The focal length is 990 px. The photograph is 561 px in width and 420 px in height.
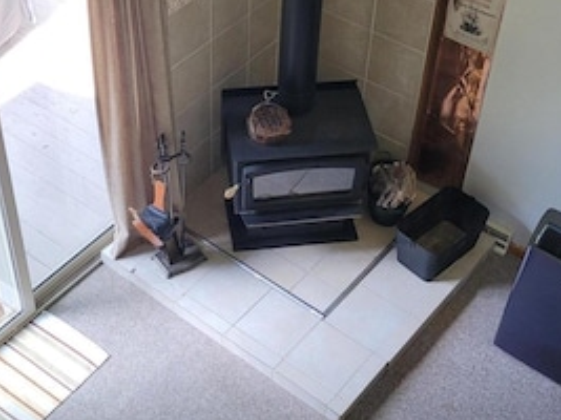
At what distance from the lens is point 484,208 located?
503 cm

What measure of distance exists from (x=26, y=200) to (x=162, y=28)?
1370mm

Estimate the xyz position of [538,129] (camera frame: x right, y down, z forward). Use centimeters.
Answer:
(122, -38, 465)

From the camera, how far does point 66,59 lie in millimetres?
5609

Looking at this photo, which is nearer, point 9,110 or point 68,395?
point 68,395

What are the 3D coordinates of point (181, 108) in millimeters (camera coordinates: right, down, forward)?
(-486, -504, 4863)

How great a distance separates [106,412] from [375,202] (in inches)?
67.2

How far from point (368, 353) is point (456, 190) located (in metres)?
1.07

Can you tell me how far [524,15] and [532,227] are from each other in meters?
1.18

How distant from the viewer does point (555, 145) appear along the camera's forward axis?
4649 mm

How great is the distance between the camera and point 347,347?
4579 mm

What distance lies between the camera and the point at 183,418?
4.32m

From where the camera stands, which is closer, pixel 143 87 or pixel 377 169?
pixel 143 87

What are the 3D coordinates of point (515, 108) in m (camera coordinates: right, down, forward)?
(1.12, -0.48, 4.67)

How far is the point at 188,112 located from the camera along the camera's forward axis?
4934 mm

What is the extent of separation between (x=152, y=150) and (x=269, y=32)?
1.08 m

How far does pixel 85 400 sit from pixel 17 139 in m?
1.63

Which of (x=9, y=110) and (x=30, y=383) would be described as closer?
(x=30, y=383)

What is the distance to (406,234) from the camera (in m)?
4.90

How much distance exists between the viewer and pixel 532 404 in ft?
14.7

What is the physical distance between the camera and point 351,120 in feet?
15.7
